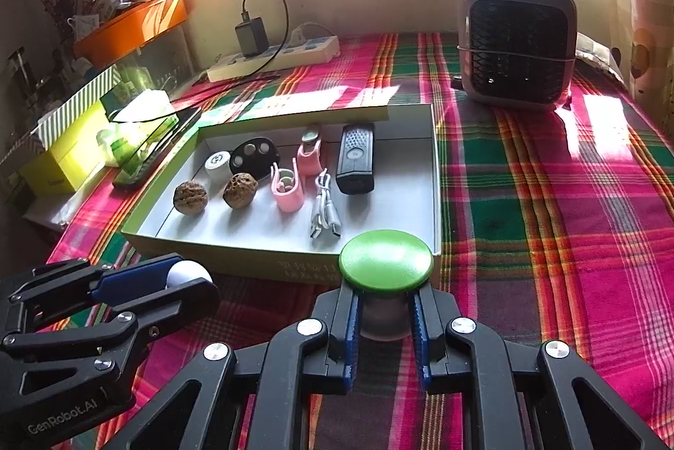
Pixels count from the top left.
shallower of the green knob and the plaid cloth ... The green knob.
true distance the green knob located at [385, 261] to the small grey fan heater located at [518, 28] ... 24.7cm.
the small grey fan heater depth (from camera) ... 23.2cm.
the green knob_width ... 3.3cm.
